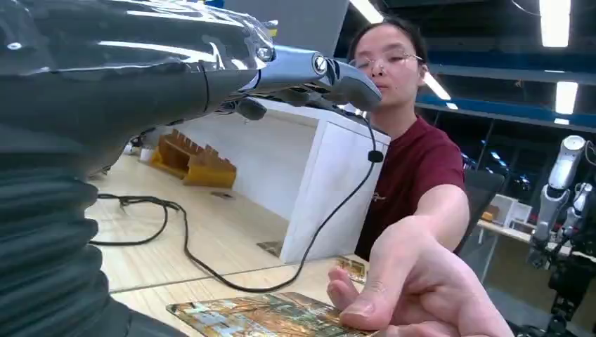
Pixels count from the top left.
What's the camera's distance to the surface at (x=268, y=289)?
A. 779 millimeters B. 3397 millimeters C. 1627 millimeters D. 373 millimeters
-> D
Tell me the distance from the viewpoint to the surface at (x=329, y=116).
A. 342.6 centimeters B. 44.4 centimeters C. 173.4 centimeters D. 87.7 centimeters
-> B
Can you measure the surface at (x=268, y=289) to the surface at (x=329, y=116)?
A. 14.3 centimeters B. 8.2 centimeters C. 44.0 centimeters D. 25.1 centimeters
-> D
